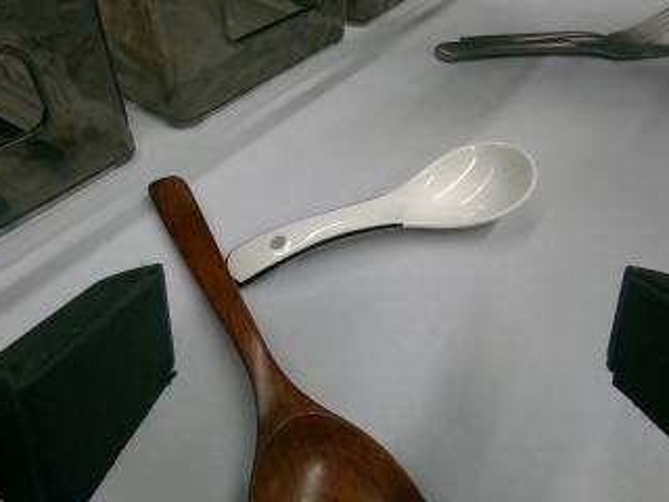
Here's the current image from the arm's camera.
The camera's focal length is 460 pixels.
> Which of the spot at x=429, y=189 or the spot at x=552, y=431 is the shorter distance from the camera?
The spot at x=552, y=431.
> Which of the wooden spoon seen at x=251, y=367 or the spot at x=563, y=193 is the shorter distance from the camera?
The wooden spoon seen at x=251, y=367.
> Which of the spot at x=1, y=212 or the spot at x=212, y=461 is the shorter distance from the camera?
The spot at x=212, y=461.
> Which of the spot at x=404, y=53 or the spot at x=333, y=201 is the shorter distance from the camera?
The spot at x=333, y=201.
> how far apart the wooden spoon seen at x=251, y=367 and the spot at x=333, y=201
3.6 in.
